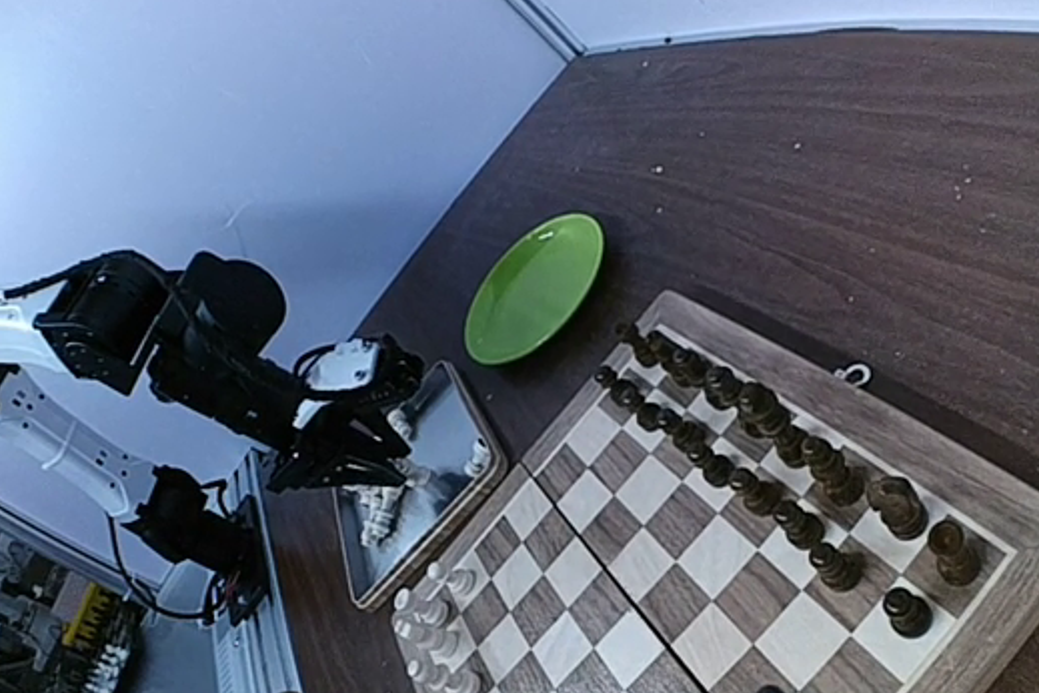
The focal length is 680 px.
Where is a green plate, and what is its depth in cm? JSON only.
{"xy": [539, 281], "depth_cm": 57.9}
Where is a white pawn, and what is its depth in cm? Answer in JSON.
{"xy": [459, 581], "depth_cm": 39.8}
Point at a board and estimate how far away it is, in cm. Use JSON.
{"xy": [731, 601], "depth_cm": 27.0}
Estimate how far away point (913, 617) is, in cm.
19.9
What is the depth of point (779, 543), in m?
0.27
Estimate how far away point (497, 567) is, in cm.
38.9
